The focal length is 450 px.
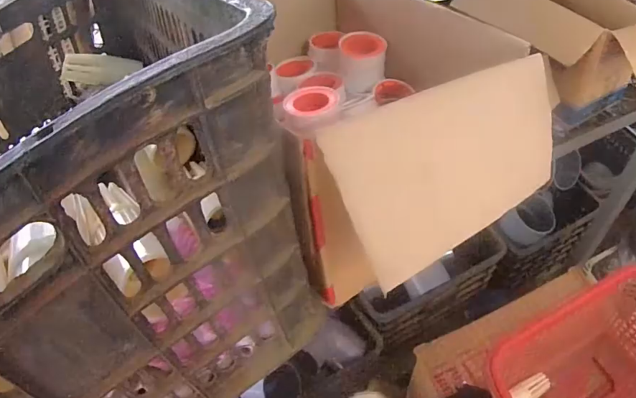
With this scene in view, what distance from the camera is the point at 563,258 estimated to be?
1.153m

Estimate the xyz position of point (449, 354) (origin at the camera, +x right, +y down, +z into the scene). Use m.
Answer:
(0.260, 0.319, 0.842)

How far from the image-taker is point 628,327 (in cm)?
75.9

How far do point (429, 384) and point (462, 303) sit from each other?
271 mm

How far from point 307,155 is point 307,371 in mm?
642

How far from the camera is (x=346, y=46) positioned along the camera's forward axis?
49.0 cm

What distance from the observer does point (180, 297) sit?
0.269 meters

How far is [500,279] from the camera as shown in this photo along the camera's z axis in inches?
40.58

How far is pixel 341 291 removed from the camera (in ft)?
1.274

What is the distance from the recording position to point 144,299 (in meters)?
0.234

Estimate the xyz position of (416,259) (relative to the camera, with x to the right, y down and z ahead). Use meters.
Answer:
(0.067, 0.041, 0.298)

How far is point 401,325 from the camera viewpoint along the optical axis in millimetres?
934

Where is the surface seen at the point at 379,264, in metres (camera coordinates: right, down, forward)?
(0.039, 0.042, 0.283)

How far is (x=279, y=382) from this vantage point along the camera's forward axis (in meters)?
0.760
